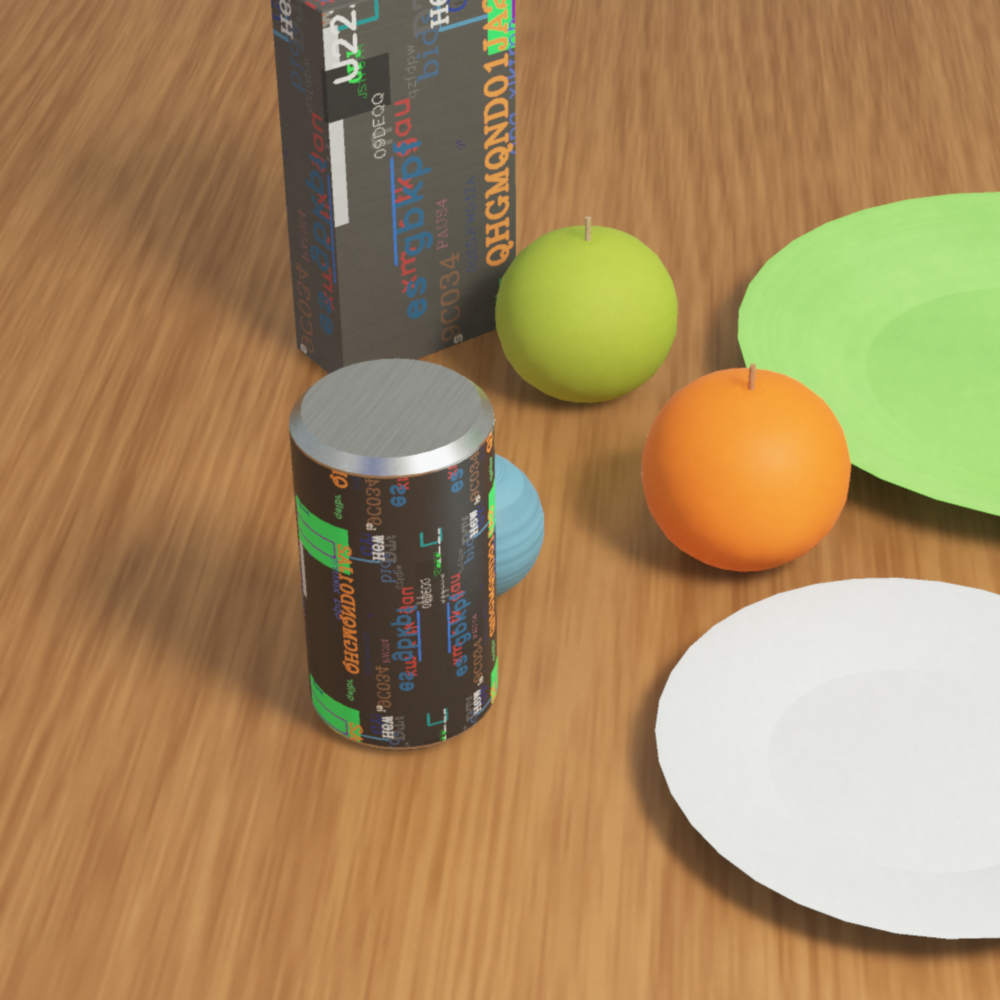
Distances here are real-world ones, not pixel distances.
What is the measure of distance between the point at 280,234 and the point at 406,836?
1.366 ft

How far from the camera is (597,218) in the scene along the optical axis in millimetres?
1035

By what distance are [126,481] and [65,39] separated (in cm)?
45.2

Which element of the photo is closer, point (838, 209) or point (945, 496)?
point (945, 496)

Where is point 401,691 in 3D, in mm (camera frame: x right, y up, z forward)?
(-33, -64, 705)

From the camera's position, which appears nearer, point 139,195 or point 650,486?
point 650,486

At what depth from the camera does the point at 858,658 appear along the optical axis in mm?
754

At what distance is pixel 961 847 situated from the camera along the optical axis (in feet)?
2.233

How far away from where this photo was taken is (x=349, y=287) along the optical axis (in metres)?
0.887

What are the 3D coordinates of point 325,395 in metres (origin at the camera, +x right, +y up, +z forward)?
(-0.056, 0.034, 0.684)

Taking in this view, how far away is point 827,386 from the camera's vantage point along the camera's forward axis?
2.924 feet

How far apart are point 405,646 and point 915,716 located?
0.181m

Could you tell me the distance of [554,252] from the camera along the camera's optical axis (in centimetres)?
86.8

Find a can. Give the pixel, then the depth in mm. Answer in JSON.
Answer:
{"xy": [397, 551], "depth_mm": 671}

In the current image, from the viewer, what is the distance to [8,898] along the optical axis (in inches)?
26.44

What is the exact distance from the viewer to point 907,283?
96.6 cm

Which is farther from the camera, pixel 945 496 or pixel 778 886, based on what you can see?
pixel 945 496

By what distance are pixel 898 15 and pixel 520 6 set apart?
0.221 meters
